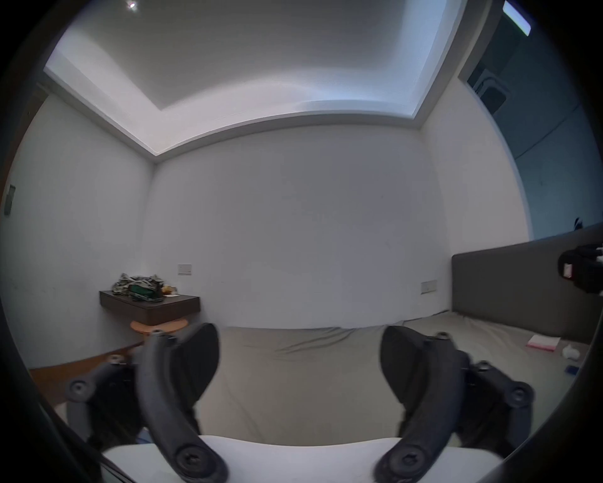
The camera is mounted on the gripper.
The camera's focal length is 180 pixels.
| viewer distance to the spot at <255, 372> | 2.2 ft |
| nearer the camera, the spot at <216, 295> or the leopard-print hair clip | no leopard-print hair clip visible |
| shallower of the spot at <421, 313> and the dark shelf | the dark shelf |
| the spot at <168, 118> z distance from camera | 4.4 ft |
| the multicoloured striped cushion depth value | not in this picture |
